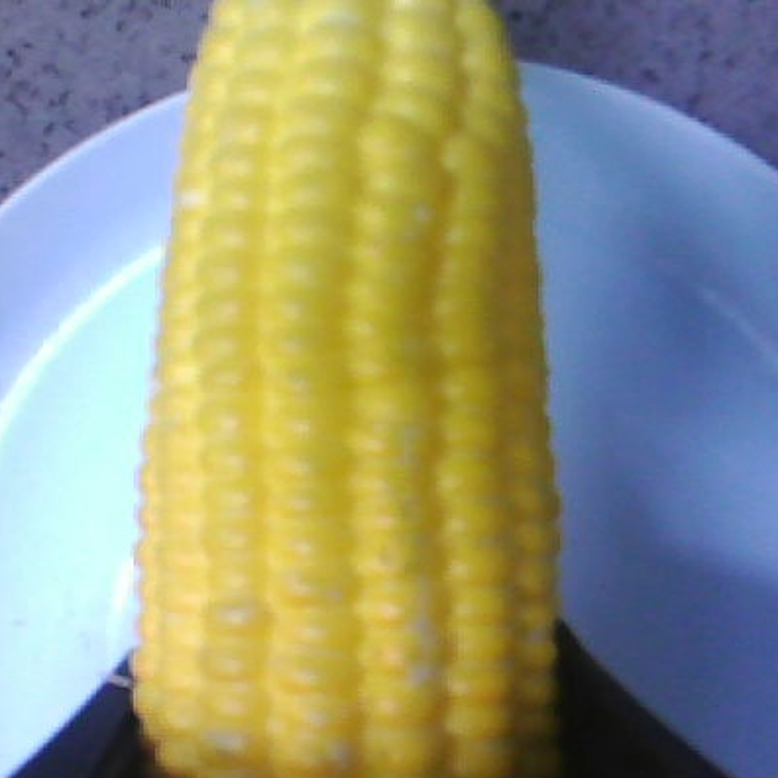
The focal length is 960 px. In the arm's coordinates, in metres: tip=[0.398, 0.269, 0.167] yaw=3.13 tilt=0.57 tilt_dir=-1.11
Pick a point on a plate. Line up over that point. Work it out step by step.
Plate: at (755, 494)
Where the gripper would land: (429, 683)
Offset right in the image ≈ 0.050 m
Offset up in the image ≈ 0.027 m
Image right, in the arm's axes = (cos(yaw), sin(yaw)) = (cos(3.13), sin(3.13)) = (-1.000, 0.012)
Image up, in the arm's axes = (-sin(yaw), cos(yaw)) = (-0.012, -1.000)
Move = offset right · image right + offset up · image up = 0.050 · (-1.000, 0.012) + 0.027 · (-0.012, -1.000) = (-0.050, -0.026) m
New position = tip + move = (0.398, 0.269) + (-0.050, -0.026) = (0.348, 0.243) m
Distance to move = √((-0.050)² + (-0.026)²) = 0.056 m
Lined up already (within 0.02 m)? 0.056 ≥ 0.02, so no
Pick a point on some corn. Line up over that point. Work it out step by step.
Corn: at (352, 452)
Where the gripper would land: (429, 683)
Offset right in the image ≈ 0.009 m (measured in the arm's xy plane; from this camera angle, the point appears left of the landing spot)
Offset up in the image ≈ 0.027 m
Image right, in the arm's axes = (cos(yaw), sin(yaw)) = (cos(3.13), sin(3.13)) = (-1.000, 0.012)
Image up, in the arm's axes = (-sin(yaw), cos(yaw)) = (-0.012, -1.000)
Move = offset right · image right + offset up · image up = 0.009 · (-1.000, 0.012) + 0.027 · (-0.012, -1.000) = (-0.009, -0.027) m
New position = tip + move = (0.398, 0.269) + (-0.009, -0.027) = (0.389, 0.242) m
Distance to move = √((-0.009)² + (-0.027)²) = 0.028 m
Lined up already (within 0.02 m)? 0.028 ≥ 0.02, so no
